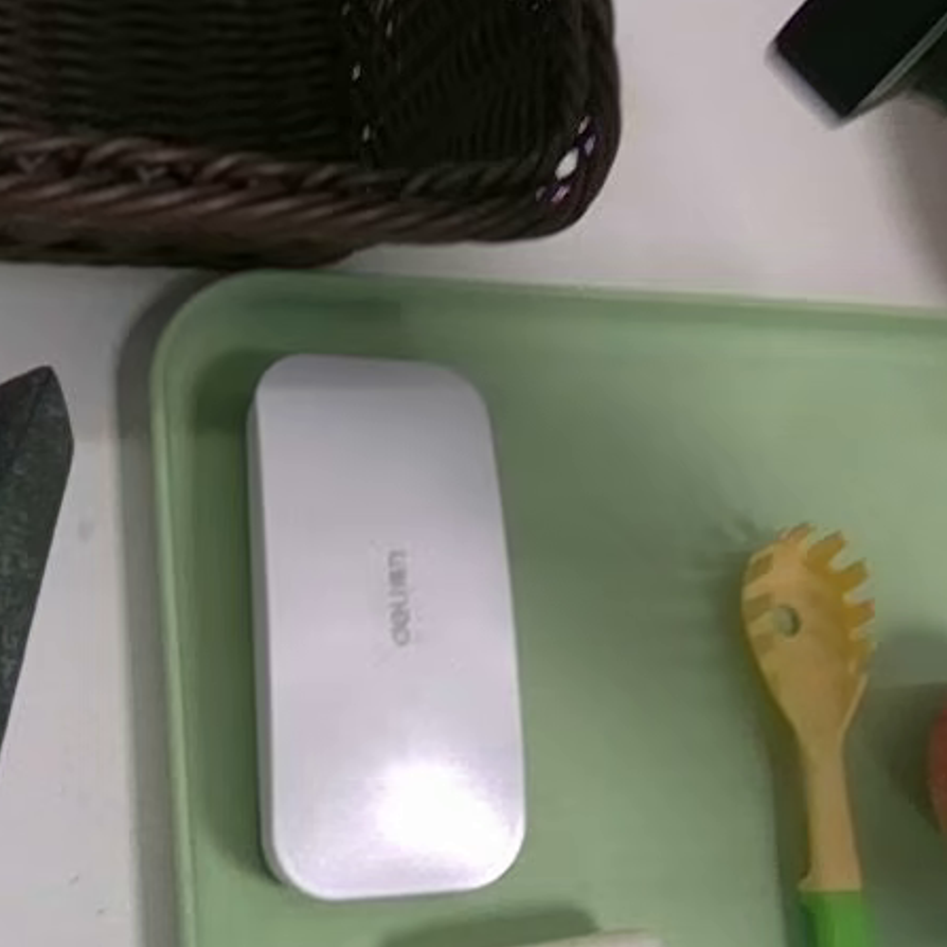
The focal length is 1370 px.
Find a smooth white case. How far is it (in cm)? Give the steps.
Location: (378, 511)
Opposite edges: (376, 362), (397, 895)
Size in pixels = √((397 - 376)² + (895 - 362)²) = 533 px
Physical size ≈ 12.9 cm
Depth = focal length · physical size / size in pixels = 1370 · 12.9 / 533 = 33.2 cm
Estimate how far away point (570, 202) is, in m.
0.30
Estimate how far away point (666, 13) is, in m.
0.48
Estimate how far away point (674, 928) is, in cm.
35.3
